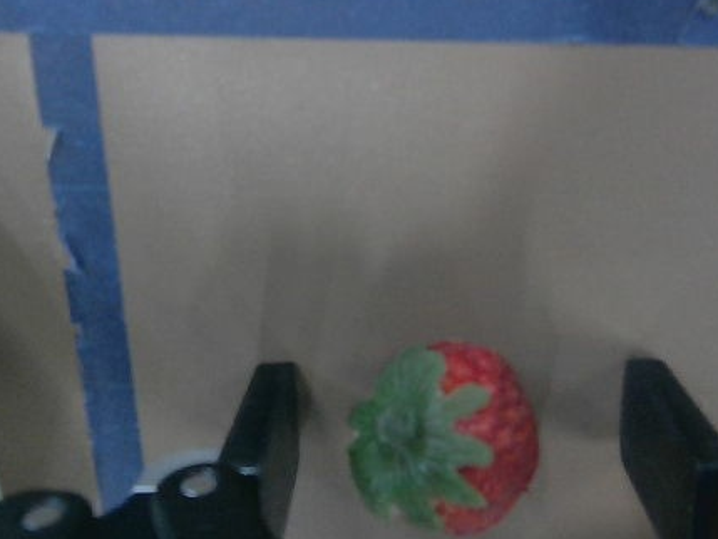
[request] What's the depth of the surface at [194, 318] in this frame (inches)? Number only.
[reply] 5.6
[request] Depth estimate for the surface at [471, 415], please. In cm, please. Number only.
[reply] 12.2
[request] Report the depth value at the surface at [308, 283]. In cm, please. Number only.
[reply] 13.9
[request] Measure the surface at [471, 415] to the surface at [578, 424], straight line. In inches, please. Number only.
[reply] 1.5
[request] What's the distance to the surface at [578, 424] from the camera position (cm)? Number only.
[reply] 15.0
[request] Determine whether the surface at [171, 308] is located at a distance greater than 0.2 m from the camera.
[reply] no
